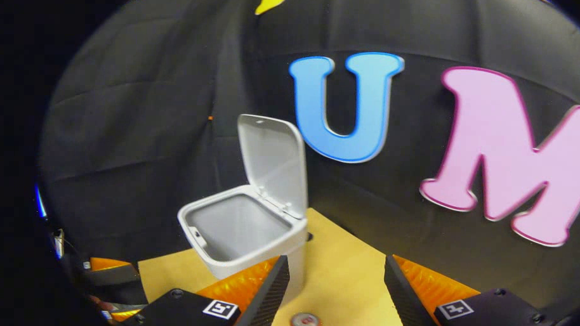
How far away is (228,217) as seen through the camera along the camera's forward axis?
0.477 metres

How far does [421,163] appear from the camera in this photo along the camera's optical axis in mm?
347

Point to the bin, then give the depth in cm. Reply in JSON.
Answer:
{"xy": [226, 268], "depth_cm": 24.7}

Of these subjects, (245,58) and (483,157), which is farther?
(245,58)

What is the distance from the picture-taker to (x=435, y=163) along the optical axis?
31.9 cm

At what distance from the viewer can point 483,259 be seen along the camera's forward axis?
0.236 m

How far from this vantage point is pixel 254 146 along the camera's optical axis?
1.386 ft

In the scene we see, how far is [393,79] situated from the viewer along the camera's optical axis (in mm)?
344

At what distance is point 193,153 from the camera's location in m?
0.981

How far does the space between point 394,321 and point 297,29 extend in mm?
957

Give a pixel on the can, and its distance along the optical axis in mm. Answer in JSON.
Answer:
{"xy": [304, 323], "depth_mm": 334}

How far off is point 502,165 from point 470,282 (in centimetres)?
36.1

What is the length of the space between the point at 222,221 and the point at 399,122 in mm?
480

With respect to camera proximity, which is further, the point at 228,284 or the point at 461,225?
the point at 461,225

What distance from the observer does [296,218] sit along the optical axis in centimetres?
37.1

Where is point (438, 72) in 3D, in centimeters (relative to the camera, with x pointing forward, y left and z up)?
(25.8, -25.0, 19.4)

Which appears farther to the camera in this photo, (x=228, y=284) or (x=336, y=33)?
(x=336, y=33)

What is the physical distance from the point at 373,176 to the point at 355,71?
0.297 metres

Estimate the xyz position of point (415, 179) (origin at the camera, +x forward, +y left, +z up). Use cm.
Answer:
(36.9, -26.4, -3.8)
